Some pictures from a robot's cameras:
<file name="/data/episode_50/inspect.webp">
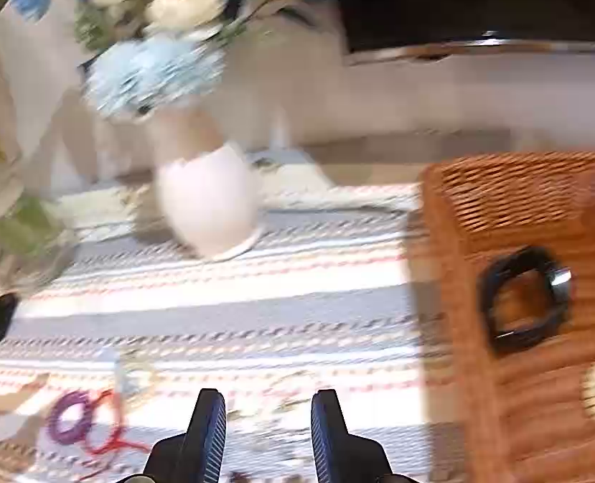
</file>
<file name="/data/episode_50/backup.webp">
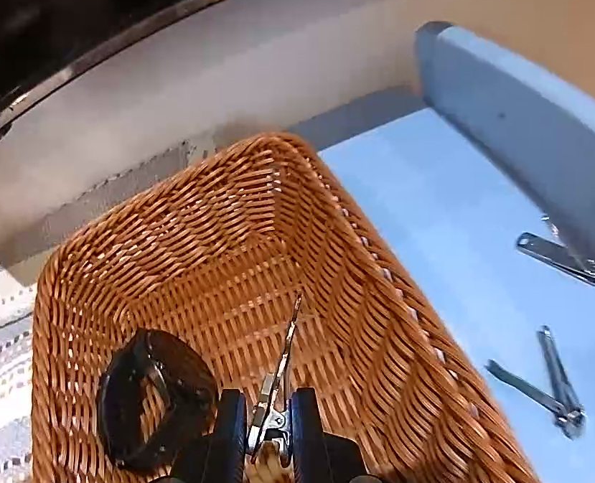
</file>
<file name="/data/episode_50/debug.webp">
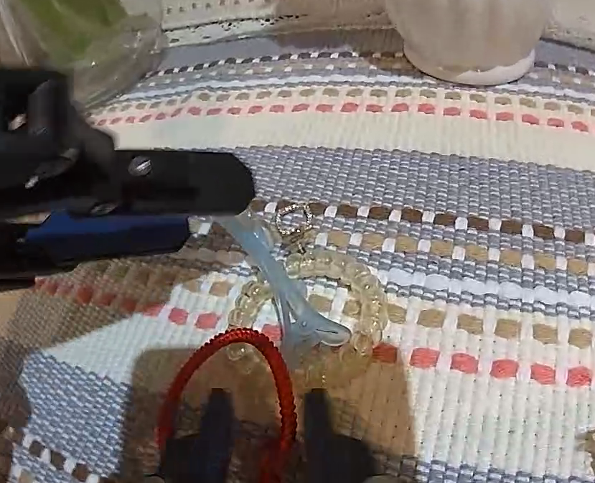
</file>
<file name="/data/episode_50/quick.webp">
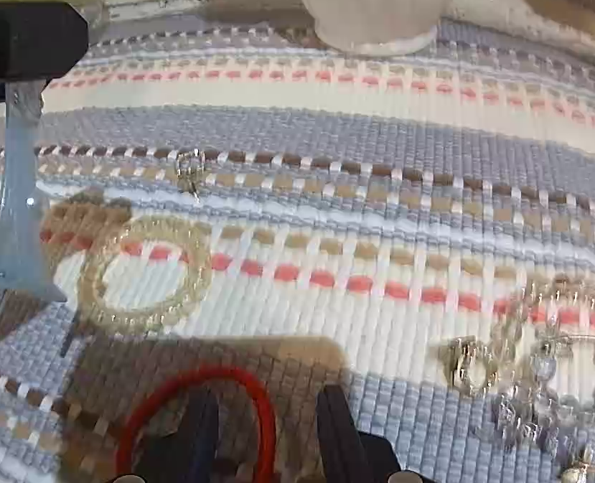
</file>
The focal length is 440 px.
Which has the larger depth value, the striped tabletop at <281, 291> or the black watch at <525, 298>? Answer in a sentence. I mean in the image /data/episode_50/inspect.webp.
When the striped tabletop at <281, 291> and the black watch at <525, 298> are compared by camera distance, the farther is the striped tabletop.
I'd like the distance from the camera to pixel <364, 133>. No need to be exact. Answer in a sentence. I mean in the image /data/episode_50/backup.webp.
The camera is separated from pixel <364, 133> by 36 cm.
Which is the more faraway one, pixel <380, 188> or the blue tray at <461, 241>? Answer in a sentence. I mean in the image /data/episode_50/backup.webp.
Of pixel <380, 188> and the blue tray at <461, 241>, the camera is farther from pixel <380, 188>.
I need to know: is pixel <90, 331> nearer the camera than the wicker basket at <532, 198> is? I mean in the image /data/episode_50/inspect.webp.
no
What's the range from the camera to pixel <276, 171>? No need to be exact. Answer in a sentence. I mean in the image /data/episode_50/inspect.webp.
Pixel <276, 171> lies at roughly 48 cm from the camera.
